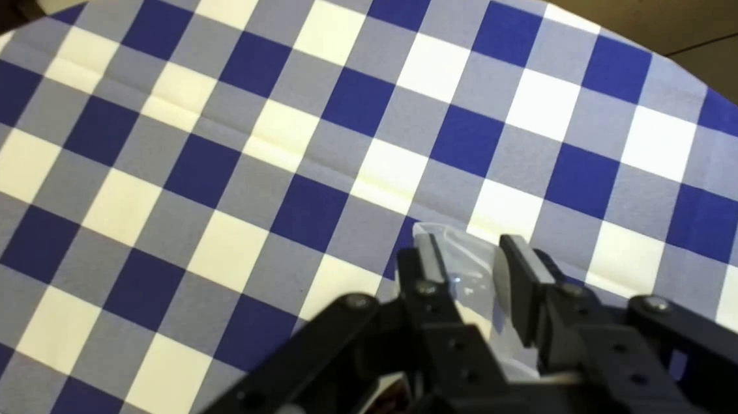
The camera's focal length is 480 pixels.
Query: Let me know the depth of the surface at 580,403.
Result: Approximately 3.5in.
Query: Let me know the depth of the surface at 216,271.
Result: Approximately 12.4in.
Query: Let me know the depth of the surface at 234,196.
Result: Approximately 12.9in.
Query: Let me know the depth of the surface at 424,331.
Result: Approximately 4.0in.
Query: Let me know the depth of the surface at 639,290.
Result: Approximately 11.8in.
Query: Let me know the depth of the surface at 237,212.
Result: Approximately 12.8in.
